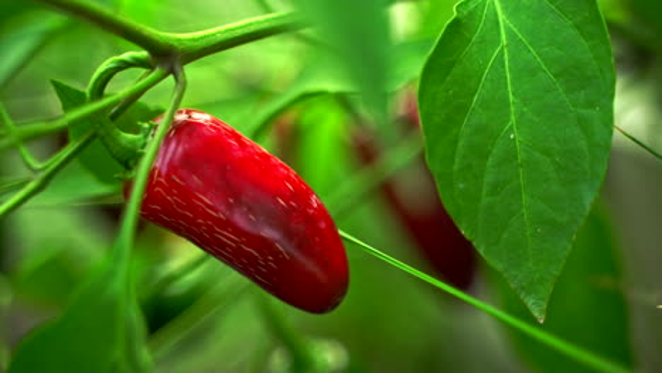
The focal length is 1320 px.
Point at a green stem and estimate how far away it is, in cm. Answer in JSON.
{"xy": [142, 180], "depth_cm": 31.8}
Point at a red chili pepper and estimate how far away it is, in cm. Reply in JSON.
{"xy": [246, 212], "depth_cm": 33.7}
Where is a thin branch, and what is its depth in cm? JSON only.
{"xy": [234, 34], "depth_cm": 34.5}
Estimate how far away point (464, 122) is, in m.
0.336
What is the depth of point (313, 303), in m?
0.343
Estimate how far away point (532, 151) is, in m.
0.332
